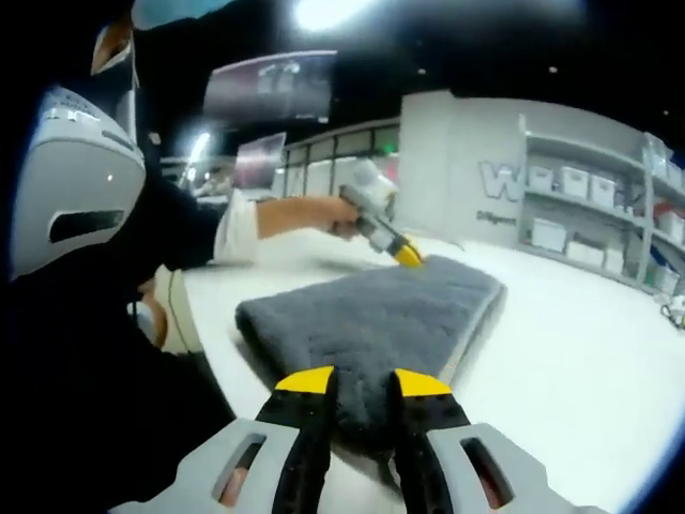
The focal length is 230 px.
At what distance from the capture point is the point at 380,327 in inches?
6.20

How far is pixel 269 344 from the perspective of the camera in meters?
0.140

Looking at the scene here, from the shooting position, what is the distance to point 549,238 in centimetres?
164.6

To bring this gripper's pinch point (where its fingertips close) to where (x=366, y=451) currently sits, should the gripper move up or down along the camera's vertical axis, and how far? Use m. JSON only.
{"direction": "down", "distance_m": 0.041}

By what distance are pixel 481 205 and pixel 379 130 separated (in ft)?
7.833

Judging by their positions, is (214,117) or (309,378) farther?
(214,117)

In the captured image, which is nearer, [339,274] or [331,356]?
[331,356]

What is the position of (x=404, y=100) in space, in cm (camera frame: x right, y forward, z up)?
(69.9, 256.9, 239.7)

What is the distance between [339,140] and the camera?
4.281 m

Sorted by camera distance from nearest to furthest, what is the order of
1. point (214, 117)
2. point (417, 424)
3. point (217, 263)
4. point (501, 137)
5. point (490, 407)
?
1. point (417, 424)
2. point (490, 407)
3. point (217, 263)
4. point (214, 117)
5. point (501, 137)

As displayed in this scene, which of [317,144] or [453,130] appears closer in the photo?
[453,130]

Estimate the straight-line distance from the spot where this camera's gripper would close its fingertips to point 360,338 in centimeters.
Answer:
1.9

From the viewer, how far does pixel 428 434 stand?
0.178 ft

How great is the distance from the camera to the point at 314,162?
486.1 cm

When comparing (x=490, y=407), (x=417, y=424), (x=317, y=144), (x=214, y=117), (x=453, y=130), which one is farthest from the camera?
(x=317, y=144)

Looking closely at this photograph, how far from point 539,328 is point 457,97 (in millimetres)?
3377

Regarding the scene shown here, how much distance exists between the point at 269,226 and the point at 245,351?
0.256 metres

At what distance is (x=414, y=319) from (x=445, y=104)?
317.1cm

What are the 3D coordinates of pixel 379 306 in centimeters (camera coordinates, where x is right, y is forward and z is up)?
(2.0, 18.8, -3.4)

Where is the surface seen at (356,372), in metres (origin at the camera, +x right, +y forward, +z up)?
(0.001, 0.115, -0.058)

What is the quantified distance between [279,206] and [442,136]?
280.7 centimetres

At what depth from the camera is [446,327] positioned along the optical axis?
0.534 ft

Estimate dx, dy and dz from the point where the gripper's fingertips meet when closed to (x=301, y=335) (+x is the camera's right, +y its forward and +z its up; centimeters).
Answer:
(-4.7, 1.5, 1.0)

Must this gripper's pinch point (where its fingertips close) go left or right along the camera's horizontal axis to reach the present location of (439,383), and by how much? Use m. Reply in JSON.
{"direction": "right", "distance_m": 0.026}

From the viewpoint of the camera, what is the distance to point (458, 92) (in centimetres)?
215.6

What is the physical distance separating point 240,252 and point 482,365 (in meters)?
0.379

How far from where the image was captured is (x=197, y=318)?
19.1 cm
